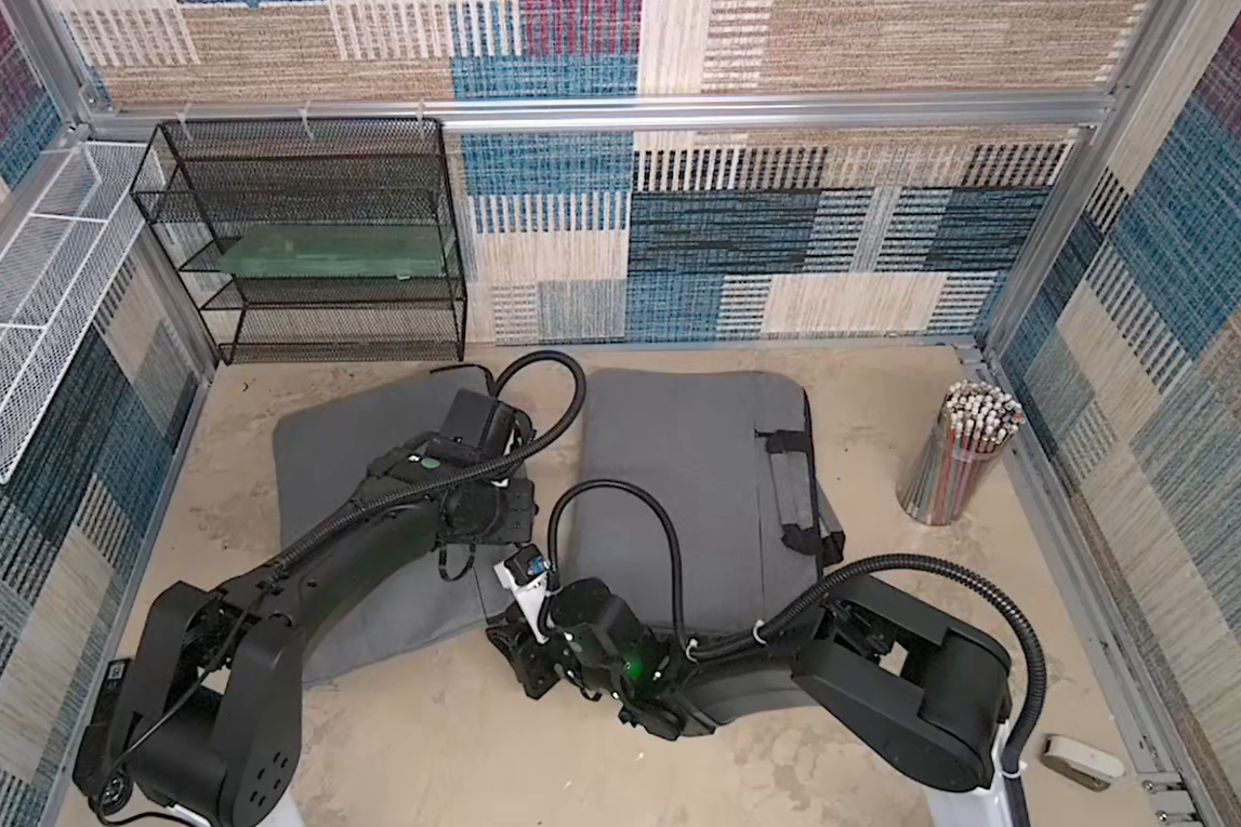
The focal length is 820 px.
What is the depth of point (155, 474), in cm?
112.8
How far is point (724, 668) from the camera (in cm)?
63.7
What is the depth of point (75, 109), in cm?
92.8
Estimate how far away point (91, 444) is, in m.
0.97
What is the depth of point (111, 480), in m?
1.02
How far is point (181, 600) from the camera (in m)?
0.49
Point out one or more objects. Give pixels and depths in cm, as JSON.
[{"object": "white eraser block", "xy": [1090, 767], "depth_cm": 81.5}, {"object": "green tray on shelf", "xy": [340, 253], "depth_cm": 95.1}, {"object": "black wire mesh shelf", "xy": [301, 239], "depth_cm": 99.6}, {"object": "cup of pencils", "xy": [975, 422], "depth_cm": 90.0}]
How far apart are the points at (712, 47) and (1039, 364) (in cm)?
66.0
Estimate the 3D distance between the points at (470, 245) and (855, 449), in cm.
59.6
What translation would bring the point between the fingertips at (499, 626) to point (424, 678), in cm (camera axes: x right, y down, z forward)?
-8.2, 5.6, -0.8
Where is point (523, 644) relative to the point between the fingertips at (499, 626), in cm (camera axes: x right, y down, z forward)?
3.3, -0.6, -10.0
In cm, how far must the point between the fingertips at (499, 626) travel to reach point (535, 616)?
12.2
